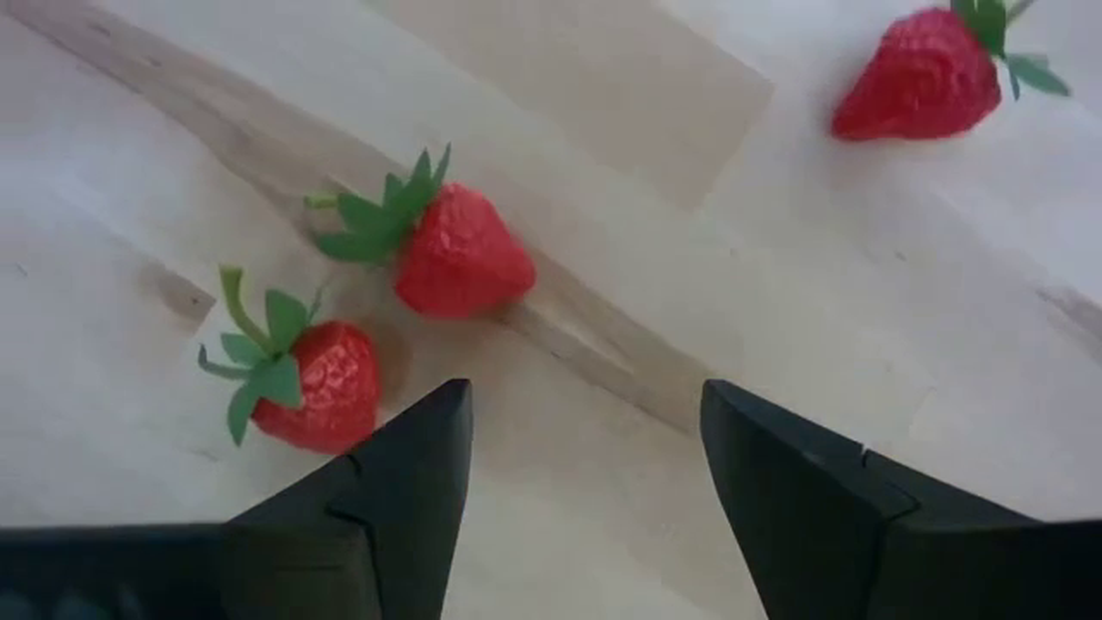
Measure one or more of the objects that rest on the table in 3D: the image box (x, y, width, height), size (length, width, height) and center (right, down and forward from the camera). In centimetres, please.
red strawberry: [308, 146, 228, 173]; [5.4, 3.3, 2.8]; [-3.0, -1.8, 13.7] cm

